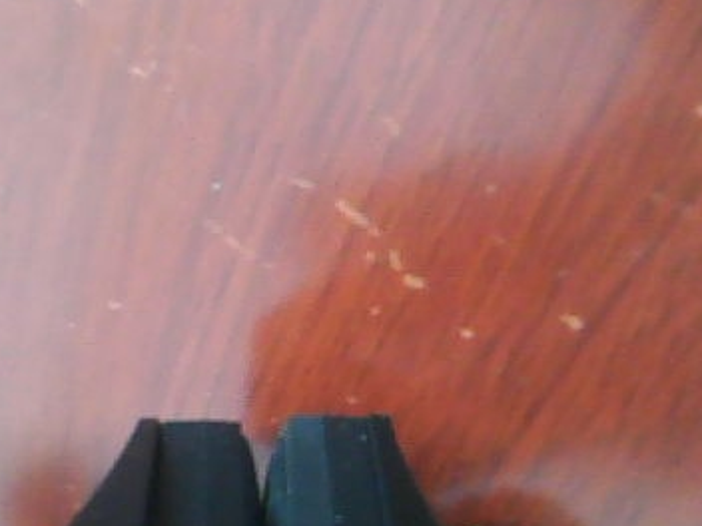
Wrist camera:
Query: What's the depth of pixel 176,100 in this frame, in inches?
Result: roughly 5 inches
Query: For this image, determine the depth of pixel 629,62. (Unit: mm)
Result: roughly 113 millimetres
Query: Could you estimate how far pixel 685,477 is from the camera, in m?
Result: roughly 0.13 metres
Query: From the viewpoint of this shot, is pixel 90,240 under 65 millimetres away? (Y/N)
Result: N
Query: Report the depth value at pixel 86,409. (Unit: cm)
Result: roughly 15 centimetres
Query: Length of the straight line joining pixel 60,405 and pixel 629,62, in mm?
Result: roughly 94 millimetres
